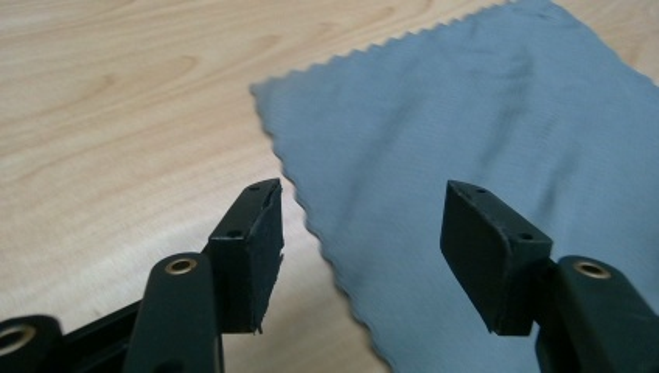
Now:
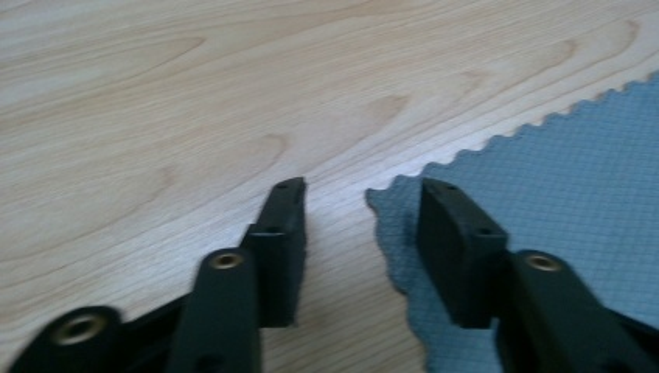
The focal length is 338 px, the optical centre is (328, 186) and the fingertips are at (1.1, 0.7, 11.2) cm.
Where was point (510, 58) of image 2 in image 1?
[350, 15]
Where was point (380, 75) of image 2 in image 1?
[262, 23]
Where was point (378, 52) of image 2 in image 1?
[262, 10]
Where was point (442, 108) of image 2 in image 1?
[303, 41]
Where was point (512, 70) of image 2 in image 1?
[351, 22]
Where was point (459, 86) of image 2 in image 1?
[315, 30]
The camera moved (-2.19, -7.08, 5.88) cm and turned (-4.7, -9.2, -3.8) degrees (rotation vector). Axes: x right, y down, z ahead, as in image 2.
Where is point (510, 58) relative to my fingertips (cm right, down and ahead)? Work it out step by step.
Match in image 1: (350, 15)
Lens distortion: small
Without the rotation = (350, 15) rotated by (4.7, 9.2, 3.8) degrees = (421, -23)
Disparity in x = 421 − 510 = -89 px
Pixels from centre = 421 − 328 = 93 px
Depth = (focal length × move right − pixels from centre × move ahead) / disparity = (338 × (-2.19) − 93 × 5.88) / (-89) = (-740.22 − 546.84) / (-89) = -1287.06 / (-89) = 14.5 cm
Right of the camera = (x − centre x) × depth / focal length = (510 − 328) × 14.5 / 338 = 7.8 cm
Down from the camera = (y − centre y) × depth / focal length = (58 − 186) × 14.5 / 338 = -5.5 cm
From the fingertips = (right, down, depth) − fingertips = (7.8, -5.5, 14.5) − (1.1, 0.7, 11.2) = (6.7, -6.2, 3.3) cm
Would closing now pinch that exact spot? no
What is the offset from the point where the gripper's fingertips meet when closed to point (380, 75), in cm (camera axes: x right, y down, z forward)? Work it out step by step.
Match in image 1: (262, 23)
Lens distortion: small
Without the rotation = (262, 23) rotated by (4.7, 9.2, 3.8) degrees = (328, -12)
Disparity in y = -12 − 75 = -87 px
Pixels from centre = -12 − 186 = -198 px
Depth = (focal length × move down − pixels from centre × move ahead) / disparity = (338 × (-7.08) − (-198) × 5.88) / (-87) = (-2393.04 − (-1164.24)) / (-87) = -1228.8 / (-87) = 14.1 cm
Right of the camera = (x − centre x) × depth / focal length = (380 − 328) × 14.1 / 338 = 2.2 cm
Down from the camera = (y − centre y) × depth / focal length = (75 − 186) × 14.1 / 338 = -4.6 cm
From the fingertips = (right, down, depth) − fingertips = (2.2, -4.6, 14.1) − (1.1, 0.7, 11.2) = (1.1, -5.3, 2.9) cm
Would closing now pinch that exact spot? no
